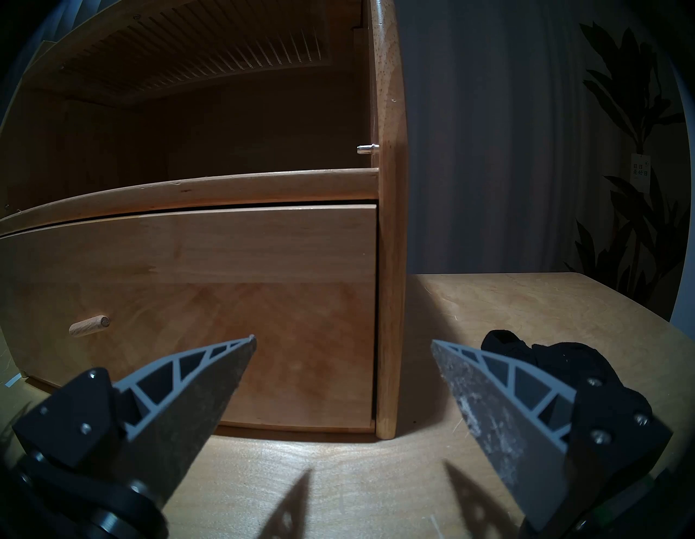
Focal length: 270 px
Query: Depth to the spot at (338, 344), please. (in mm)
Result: 143 millimetres
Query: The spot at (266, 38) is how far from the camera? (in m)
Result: 0.233 metres
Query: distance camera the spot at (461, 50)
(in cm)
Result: 79.9 centimetres
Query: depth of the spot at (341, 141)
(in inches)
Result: 18.0 inches
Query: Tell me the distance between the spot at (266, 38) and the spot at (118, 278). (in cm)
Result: 26.3 centimetres
